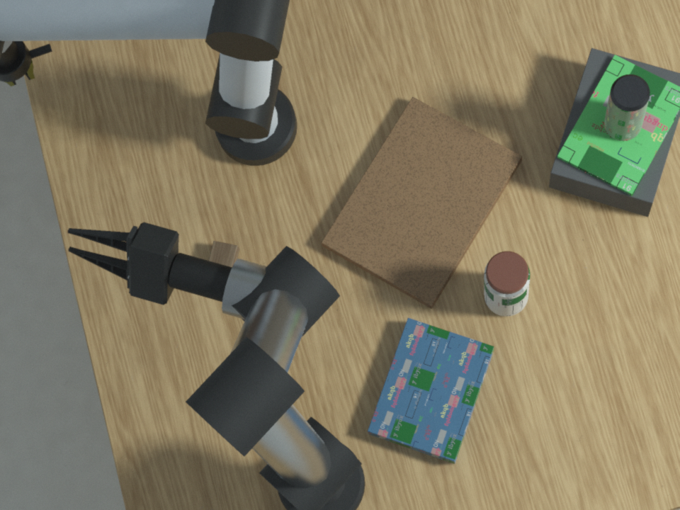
> Distance of the box at x=421, y=202 relative to the book at x=611, y=152?
Approx. 0.28 m.
> Let me know the depth of pixel x=511, y=274.
Approx. 2.31 m.
> Give the depth of the jar at x=506, y=283 relative to the camera.
Approx. 2.31 m.
